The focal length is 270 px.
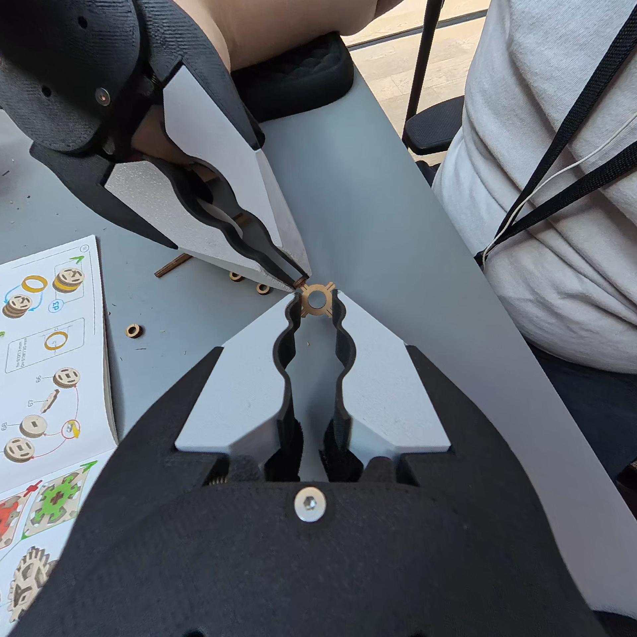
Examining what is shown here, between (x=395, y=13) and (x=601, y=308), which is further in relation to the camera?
(x=395, y=13)

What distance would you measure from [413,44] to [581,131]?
78.56 inches

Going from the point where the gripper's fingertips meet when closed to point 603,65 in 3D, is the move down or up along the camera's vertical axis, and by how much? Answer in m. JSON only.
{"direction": "up", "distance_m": 0.118}

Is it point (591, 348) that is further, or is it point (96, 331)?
point (591, 348)

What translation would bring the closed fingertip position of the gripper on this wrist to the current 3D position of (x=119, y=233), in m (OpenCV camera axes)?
(-0.148, -0.049, 0.047)

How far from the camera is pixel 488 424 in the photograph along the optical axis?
68mm

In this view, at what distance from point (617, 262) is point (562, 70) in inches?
4.81

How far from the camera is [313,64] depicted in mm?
231

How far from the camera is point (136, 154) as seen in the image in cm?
13.5

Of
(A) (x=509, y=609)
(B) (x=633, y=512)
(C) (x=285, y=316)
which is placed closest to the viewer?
(A) (x=509, y=609)

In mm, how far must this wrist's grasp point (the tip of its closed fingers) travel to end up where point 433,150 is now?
380

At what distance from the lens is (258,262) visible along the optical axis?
0.139 m

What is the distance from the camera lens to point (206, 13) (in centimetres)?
17.5

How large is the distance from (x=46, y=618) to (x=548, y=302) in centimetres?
30.1

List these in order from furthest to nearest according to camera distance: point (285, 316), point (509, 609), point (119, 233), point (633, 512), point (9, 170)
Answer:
1. point (633, 512)
2. point (9, 170)
3. point (119, 233)
4. point (285, 316)
5. point (509, 609)

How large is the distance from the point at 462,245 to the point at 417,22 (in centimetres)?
225.5

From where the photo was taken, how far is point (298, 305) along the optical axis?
4.99 inches

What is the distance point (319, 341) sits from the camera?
0.544 ft

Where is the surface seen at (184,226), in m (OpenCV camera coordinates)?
(-0.066, -0.045, 0.132)

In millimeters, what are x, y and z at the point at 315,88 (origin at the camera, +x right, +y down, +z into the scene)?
(-2, -197, 229)

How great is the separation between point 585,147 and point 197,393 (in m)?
0.247

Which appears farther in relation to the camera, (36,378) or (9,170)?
(9,170)

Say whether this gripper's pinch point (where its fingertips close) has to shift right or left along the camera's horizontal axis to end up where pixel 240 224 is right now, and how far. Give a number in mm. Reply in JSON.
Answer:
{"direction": "left", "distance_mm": 58}

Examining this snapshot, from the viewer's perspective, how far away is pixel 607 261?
0.179 metres

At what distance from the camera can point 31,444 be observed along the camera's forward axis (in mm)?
146

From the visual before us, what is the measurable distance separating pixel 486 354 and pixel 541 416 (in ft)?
0.134

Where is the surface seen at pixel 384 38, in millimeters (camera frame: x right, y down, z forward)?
(378, -1612, 1541)
